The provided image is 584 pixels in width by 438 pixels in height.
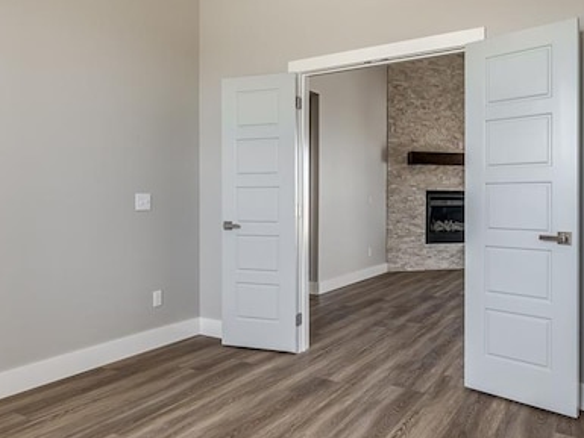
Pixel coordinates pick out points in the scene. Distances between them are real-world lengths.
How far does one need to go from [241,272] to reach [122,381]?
113cm

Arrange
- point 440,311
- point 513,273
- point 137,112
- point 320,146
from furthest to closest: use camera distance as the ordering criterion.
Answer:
1. point 320,146
2. point 440,311
3. point 137,112
4. point 513,273

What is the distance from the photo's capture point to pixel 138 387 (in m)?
3.01

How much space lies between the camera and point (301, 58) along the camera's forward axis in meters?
3.53

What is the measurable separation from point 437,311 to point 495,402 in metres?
2.19

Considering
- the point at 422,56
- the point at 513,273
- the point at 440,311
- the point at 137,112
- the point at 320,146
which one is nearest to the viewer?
the point at 513,273

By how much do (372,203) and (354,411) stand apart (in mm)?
4743

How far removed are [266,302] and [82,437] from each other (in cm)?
155

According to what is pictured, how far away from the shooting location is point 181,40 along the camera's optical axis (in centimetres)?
399

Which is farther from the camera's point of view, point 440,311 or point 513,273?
point 440,311

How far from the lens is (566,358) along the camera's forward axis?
2.28 metres

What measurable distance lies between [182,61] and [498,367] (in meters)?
3.47

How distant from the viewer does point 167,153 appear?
153 inches

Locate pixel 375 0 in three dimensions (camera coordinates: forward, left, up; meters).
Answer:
(3.13, -0.61, 1.58)

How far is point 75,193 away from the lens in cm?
327

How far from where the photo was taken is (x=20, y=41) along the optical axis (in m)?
2.96

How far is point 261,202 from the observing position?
3.61 meters

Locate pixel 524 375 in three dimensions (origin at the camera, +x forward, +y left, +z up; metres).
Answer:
(2.45, -1.34, -0.90)

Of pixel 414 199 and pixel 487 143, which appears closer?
pixel 487 143

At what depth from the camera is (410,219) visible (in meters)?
7.33

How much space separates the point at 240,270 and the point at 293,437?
166 cm

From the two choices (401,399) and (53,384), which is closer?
(401,399)

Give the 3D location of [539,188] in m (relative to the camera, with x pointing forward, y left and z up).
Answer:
(2.36, -1.39, 0.17)
